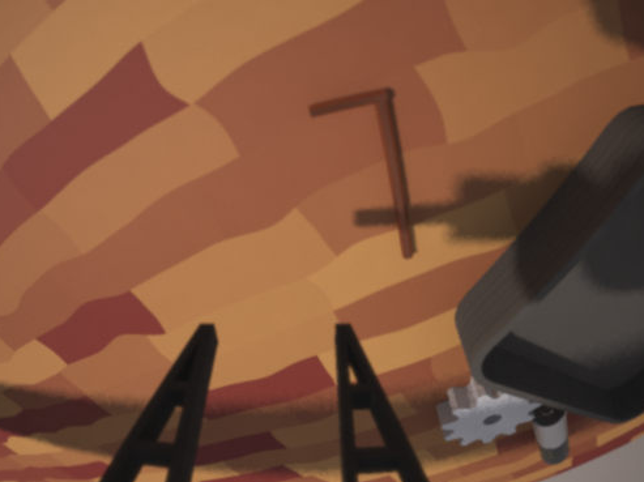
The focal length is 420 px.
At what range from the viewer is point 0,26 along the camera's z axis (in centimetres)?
9.2

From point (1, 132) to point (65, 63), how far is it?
3.9 cm

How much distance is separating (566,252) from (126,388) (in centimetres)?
20.7

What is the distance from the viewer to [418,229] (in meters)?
0.138

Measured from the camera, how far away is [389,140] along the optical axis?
0.383 feet

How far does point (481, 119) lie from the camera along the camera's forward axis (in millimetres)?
116

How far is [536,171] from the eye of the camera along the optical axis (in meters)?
0.125

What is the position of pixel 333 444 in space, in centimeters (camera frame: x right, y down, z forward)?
(0.7, 11.8, 22.1)

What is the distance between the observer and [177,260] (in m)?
0.144

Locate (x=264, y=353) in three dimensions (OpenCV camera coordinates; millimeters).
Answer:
(-25, 48, 173)

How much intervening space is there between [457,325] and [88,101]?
0.508 ft

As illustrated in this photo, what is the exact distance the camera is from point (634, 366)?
7.47 inches

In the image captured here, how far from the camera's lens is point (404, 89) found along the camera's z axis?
0.365ft
